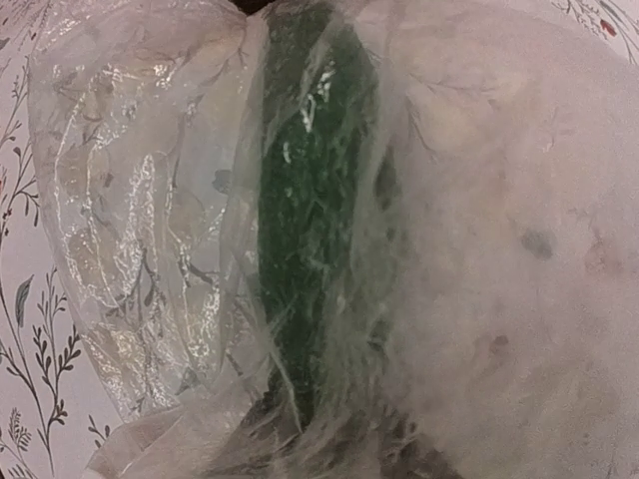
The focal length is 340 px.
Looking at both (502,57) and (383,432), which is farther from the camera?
(502,57)

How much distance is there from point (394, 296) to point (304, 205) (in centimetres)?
4.7

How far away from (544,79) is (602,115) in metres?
0.040

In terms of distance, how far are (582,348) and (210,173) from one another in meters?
0.175

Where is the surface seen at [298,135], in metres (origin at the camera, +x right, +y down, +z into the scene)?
(-0.009, -0.040, 0.129)

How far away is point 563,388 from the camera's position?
0.361 feet

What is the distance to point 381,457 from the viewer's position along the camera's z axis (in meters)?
0.109

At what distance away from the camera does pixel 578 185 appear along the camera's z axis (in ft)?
0.411

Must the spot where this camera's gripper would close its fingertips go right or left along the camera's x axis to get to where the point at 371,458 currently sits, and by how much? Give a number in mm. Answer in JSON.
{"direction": "right", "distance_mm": 18}

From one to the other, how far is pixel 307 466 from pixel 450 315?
0.079 metres

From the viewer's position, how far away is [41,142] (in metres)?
0.139

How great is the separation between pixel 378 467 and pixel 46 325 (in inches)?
6.28

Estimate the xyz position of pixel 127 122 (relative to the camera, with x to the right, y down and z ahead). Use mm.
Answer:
(-92, -55, 137)

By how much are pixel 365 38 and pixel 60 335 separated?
0.199m

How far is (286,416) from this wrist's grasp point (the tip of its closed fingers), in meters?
0.026

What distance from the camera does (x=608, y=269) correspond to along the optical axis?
0.387 feet

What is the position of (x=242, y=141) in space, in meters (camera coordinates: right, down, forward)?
(-0.032, -0.039, 0.131)

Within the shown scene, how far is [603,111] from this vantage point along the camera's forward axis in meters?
0.132

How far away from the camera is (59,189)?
0.133 metres

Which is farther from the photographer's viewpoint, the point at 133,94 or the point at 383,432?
the point at 133,94

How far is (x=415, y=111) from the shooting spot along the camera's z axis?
13.3 centimetres

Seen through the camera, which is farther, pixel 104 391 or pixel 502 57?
pixel 502 57

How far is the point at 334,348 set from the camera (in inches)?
4.52

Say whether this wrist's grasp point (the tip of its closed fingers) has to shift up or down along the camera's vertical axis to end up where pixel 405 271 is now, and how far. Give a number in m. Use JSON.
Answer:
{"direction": "up", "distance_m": 0.040}

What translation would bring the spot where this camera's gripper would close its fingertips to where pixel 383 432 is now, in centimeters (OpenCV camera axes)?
(2.2, 2.0, 1.7)
